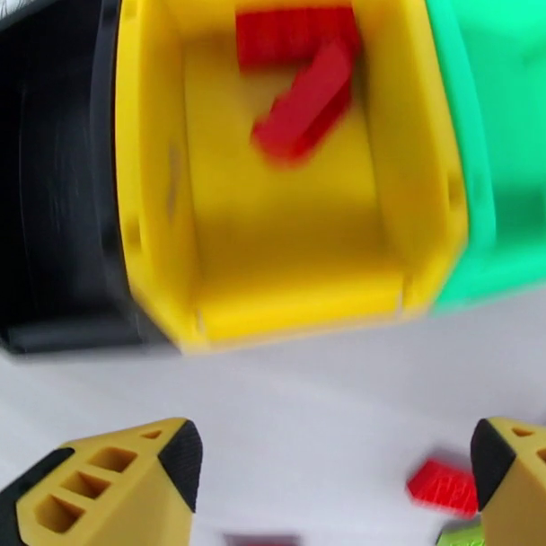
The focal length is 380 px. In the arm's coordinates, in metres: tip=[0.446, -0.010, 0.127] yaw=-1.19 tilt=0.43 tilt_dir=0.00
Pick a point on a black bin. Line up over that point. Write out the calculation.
Black bin: pixel (41, 281)
Where the gripper would land: (287, 341)
Gap right in the image ≈ -0.153 m
Gap up in the image ≈ 0.034 m
Image right, in the arm's axes = (cos(yaw), sin(yaw)) = (cos(-1.19), sin(-1.19)) = (0.372, -0.928)
Image up, in the arm's axes = (-sin(yaw), cos(yaw)) = (0.928, 0.372)
Move = gap right × image right + gap up × image up = -0.153 × (0.372, -0.928) + 0.034 × (0.928, 0.372) = (-0.025, 0.155) m
Target = tip + move = (0.446, -0.010) + (-0.025, 0.155) = (0.421, 0.145) m
Distance to move = √((-0.025)² + 0.155²) = 0.157 m
Lined up before moving (within 0.02 m)? 0.157 ≥ 0.02, so no
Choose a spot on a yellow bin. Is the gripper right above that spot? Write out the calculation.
Yellow bin: pixel (243, 247)
Where the gripper would land: (287, 341)
Gap right in the image ≈ -0.023 m
Gap up in the image ≈ 0.052 m
Image right, in the arm's axes = (cos(yaw), sin(yaw)) = (cos(-1.19), sin(-1.19)) = (0.372, -0.928)
Image up, in the arm's axes = (-sin(yaw), cos(yaw)) = (0.928, 0.372)
Move = gap right × image right + gap up × image up = -0.023 × (0.372, -0.928) + 0.052 × (0.928, 0.372) = (0.040, 0.041) m
Target = tip + move = (0.446, -0.010) + (0.040, 0.041) = (0.486, 0.031) m
Distance to move = √(0.040² + 0.041²) = 0.057 m
Lined up (within 0.02 m)? 0.057 ≥ 0.02, so no
